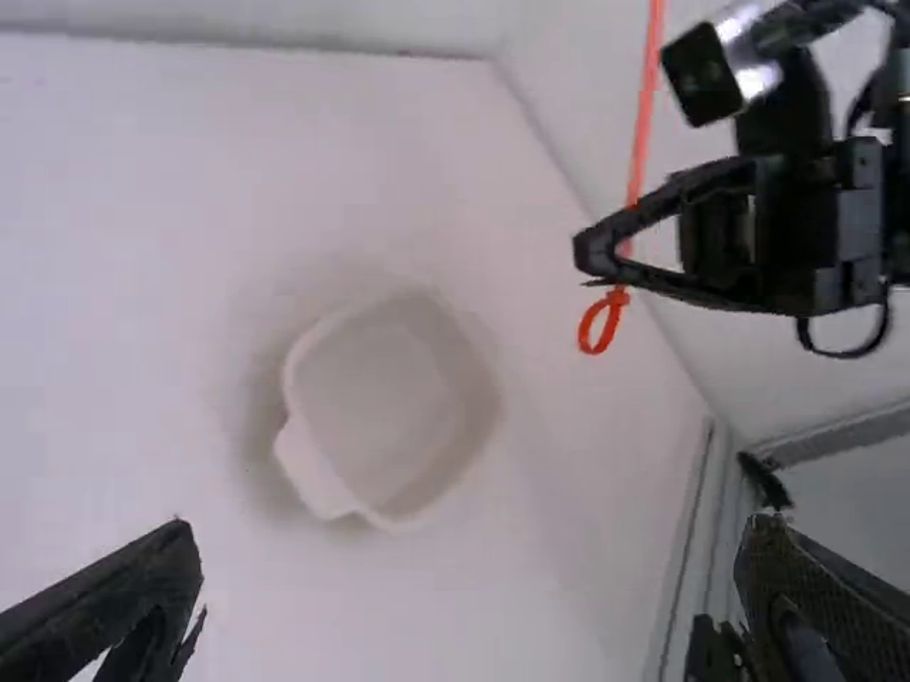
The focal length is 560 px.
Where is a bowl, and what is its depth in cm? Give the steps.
Pixel: (387, 405)
Opposite edges: (325, 319), (434, 498)
Span in pixels = sqrt((434 - 325)^2 + (498 - 319)^2) = 210 px
Actual span: about 14.3 cm
Distance from the camera = focal length * actual span / span in pixels = 560 * 14.3 / 210 = 38.1 cm
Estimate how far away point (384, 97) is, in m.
0.61
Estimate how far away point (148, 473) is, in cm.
28.5
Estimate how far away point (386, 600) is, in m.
0.35
